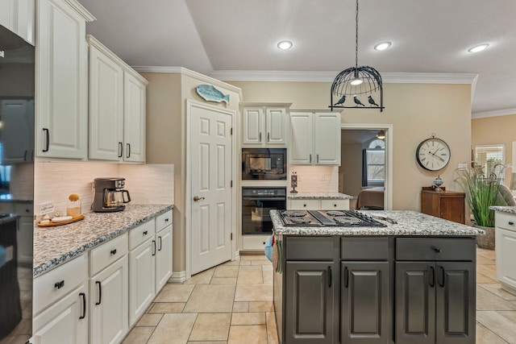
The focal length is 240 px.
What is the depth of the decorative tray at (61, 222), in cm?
176.3
